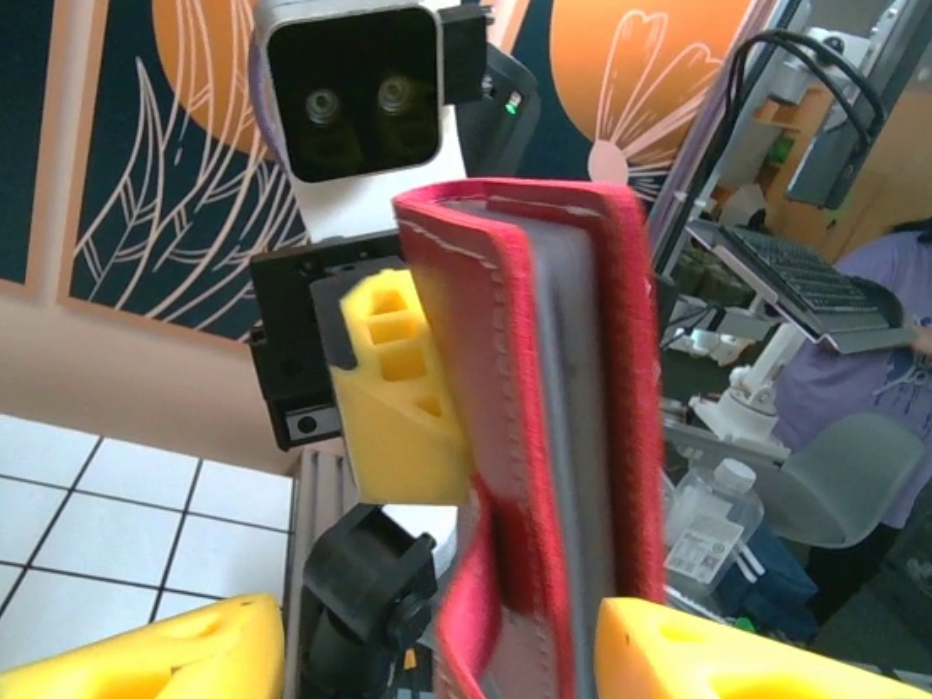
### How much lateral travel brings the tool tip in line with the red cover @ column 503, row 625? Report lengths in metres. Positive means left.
-0.010

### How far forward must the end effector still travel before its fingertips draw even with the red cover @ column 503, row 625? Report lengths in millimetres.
11

